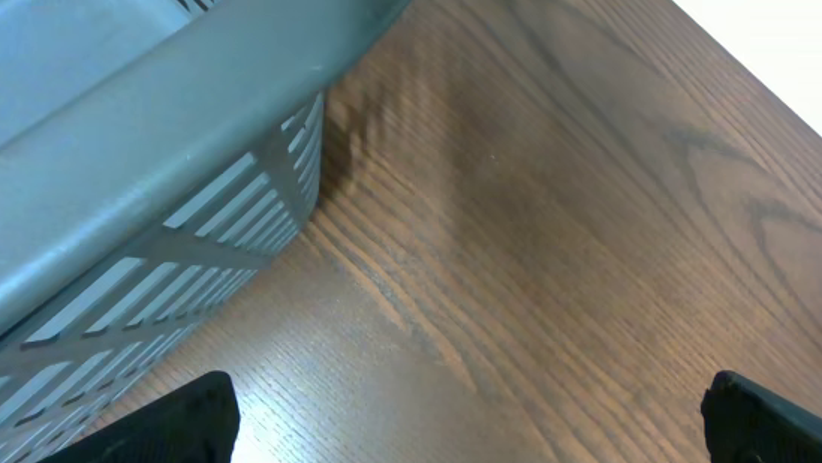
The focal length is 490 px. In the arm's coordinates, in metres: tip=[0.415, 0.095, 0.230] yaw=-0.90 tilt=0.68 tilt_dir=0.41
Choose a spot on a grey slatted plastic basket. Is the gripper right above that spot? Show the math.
Grey slatted plastic basket: pixel (154, 107)
Where the gripper would land: (389, 346)
Error right in the image ≈ -0.055 m
Error up in the image ≈ 0.050 m
Image right, in the arm's axes = (cos(yaw), sin(yaw)) = (cos(-0.90), sin(-0.90)) = (0.622, -0.783)
Image up, in the arm's axes = (-sin(yaw), cos(yaw)) = (0.783, 0.622)
Move = error right × image right + error up × image up = -0.055 × (0.622, -0.783) + 0.050 × (0.783, 0.622) = (0.005, 0.074) m
New position = tip + move = (0.415, 0.095) + (0.005, 0.074) = (0.420, 0.169) m
Length of the move = √(0.005² + 0.074²) = 0.074 m
Lined up (within 0.02 m)? 0.074 ≥ 0.02, so no
